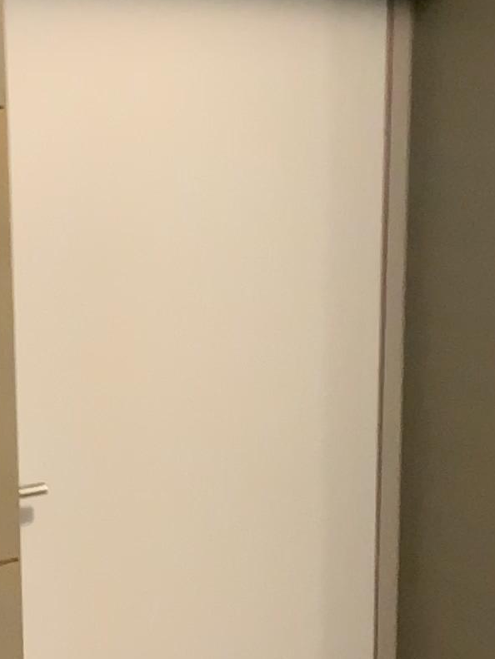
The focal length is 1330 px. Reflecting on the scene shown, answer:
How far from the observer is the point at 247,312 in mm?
2260

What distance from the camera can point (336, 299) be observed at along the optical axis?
2.37m

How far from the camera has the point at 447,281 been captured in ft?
7.85

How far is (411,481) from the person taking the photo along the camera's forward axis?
2477 millimetres

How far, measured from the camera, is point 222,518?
7.54 feet

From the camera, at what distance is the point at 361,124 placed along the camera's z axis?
2350 mm

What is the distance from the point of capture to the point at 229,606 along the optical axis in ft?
7.65

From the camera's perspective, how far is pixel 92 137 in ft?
6.65

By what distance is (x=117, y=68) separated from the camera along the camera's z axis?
203 cm
